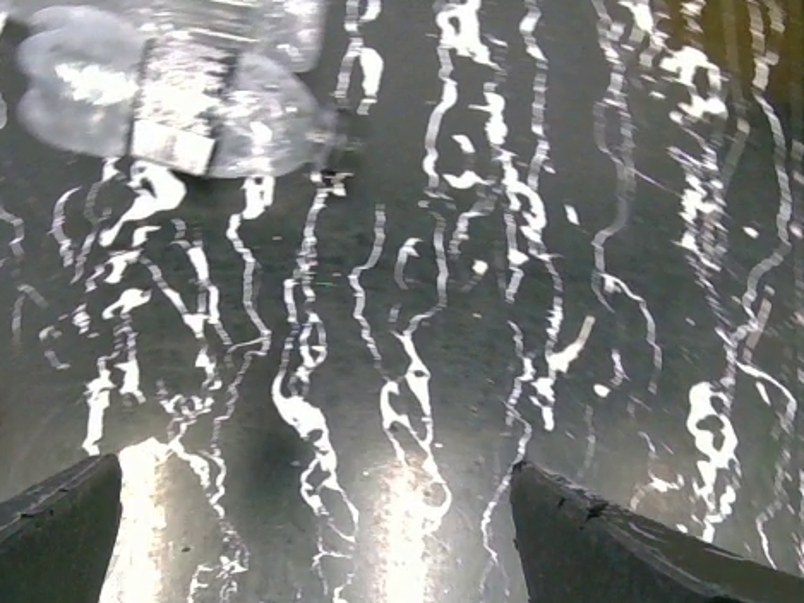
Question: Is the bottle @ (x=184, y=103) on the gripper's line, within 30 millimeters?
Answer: no

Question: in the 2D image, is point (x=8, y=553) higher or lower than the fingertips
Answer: lower

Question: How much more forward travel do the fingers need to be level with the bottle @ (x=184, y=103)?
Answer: 7.8 inches

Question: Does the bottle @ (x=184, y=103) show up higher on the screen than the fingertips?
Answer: yes

